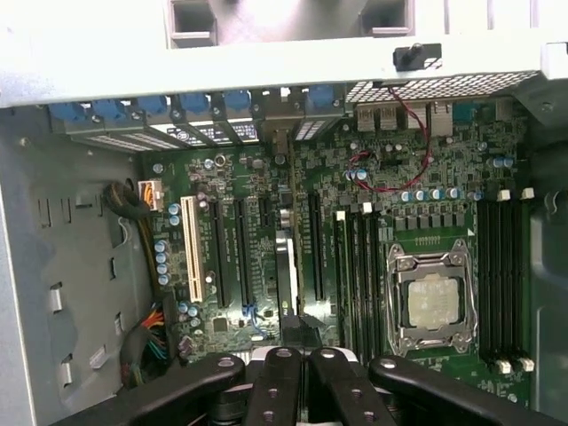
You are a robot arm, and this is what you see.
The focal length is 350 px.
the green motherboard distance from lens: 11.6 inches
